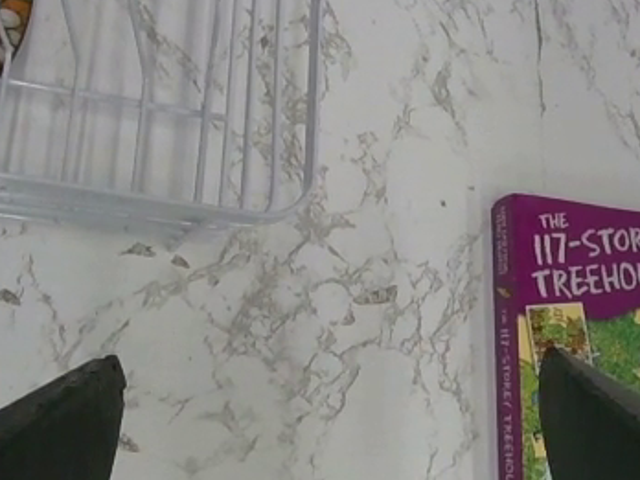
**Question:** Give the 3D distance separating the spot at pixel x=631, y=342 and the spot at pixel x=267, y=125. (Unit: inches) Number only.
**Answer:** 9.4

**Question:** Give the 3D distance separating the spot at pixel x=471, y=182 and the spot at pixel x=328, y=15. (Unit: inches) Number only.
**Answer:** 5.0

**Question:** Give the 3D distance separating the spot at pixel x=203, y=35 and the spot at pixel x=593, y=293. (Unit: inches) Number only.
**Answer:** 10.2

**Question:** What's the depth to the spot at pixel x=471, y=182 (inches)? Number only.
**Answer:** 16.8

**Question:** Camera distance of the spot at pixel x=203, y=35 (inches)? Number only.
**Answer:** 15.5

**Question:** The spot at pixel x=328, y=15 — depth (inches)? Number only.
**Answer:** 16.7

**Question:** In this image, which is closer: the spot at pixel x=560, y=151 or the spot at pixel x=267, y=125?
**Answer:** spot at pixel x=267, y=125

